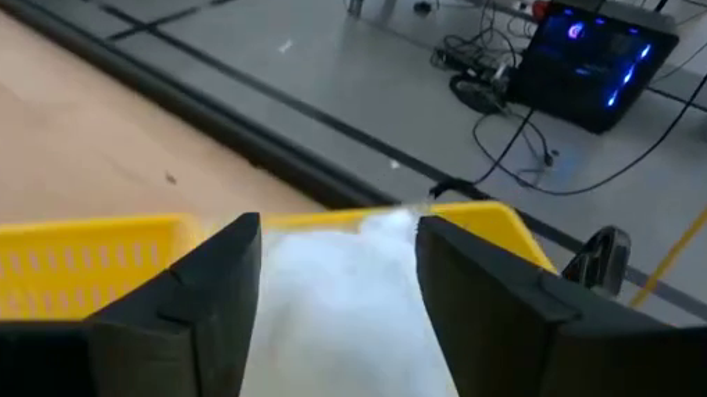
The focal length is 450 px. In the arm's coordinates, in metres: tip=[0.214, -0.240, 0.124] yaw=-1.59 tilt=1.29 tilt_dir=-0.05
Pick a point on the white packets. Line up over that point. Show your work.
White packets: at (346, 306)
Going straight down, the gripper lands at: (300, 380)
Gap right in the picture ~ 0.016 m
Gap up in the picture ~ 0.021 m
Picture right, in the arm's axes = (cos(yaw), sin(yaw)) = (cos(-1.59), sin(-1.59)) = (-0.019, -1.000)
Picture up, in the arm's axes = (-sin(yaw), cos(yaw)) = (1.000, -0.019)
Move = gap right * picture right + gap up * picture up = 0.016 * (-0.019, -1.000) + 0.021 * (1.000, -0.019) = (0.021, -0.016) m
New position = tip + move = (0.214, -0.240) + (0.021, -0.016) = (0.235, -0.256) m
Length of the move = sqrt(0.021**2 + (-0.016)**2) = 0.026 m
Lined up already (within 0.02 m)? 0.026 >= 0.02, so no
